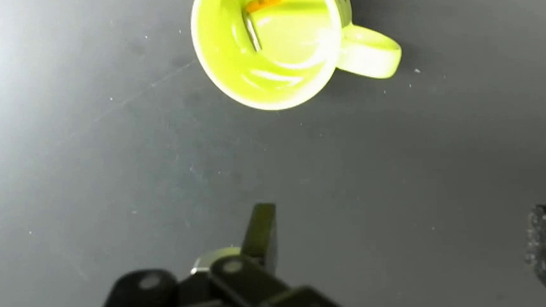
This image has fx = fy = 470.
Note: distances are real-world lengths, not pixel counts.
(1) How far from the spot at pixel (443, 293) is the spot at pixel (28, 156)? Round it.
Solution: Best guess: 0.41 meters.
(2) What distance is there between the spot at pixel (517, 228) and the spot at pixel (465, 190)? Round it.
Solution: Straight line: 0.06 meters.
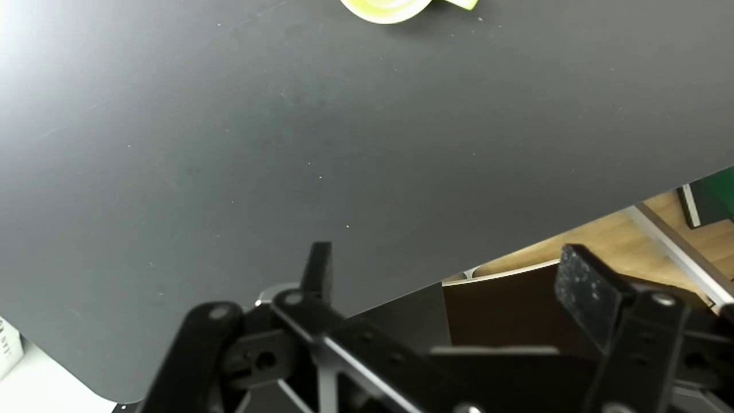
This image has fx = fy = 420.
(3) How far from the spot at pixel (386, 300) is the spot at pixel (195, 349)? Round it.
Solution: Best guess: 0.50 meters.
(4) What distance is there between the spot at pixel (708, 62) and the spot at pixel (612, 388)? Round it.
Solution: Straight line: 0.48 meters.
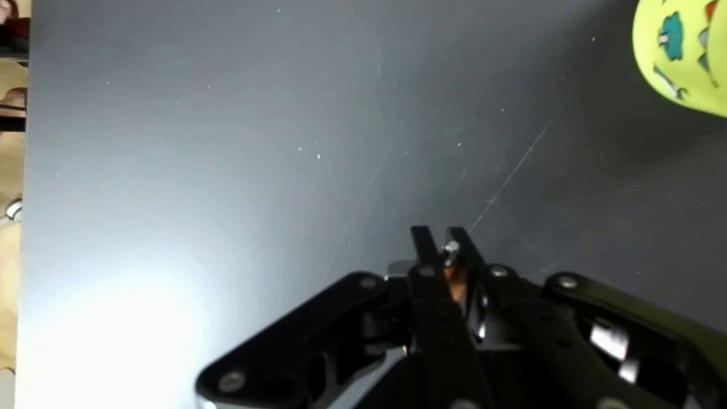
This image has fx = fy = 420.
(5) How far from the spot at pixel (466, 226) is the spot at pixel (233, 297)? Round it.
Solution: Best guess: 0.18 meters.
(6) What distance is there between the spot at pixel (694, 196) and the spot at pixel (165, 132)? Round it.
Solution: Straight line: 0.32 meters.
